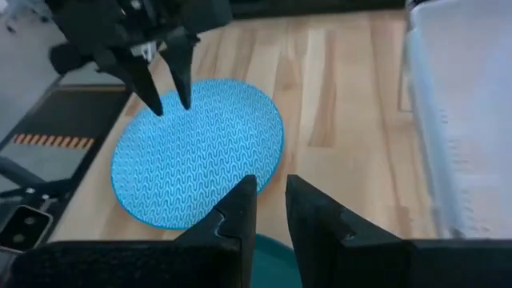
With the gripper as reference, the blue-patterned plate at (187,152) sits to the left.
Along where the gripper points, the separation between its tips and the blue-patterned plate at (187,152) is 200 mm.
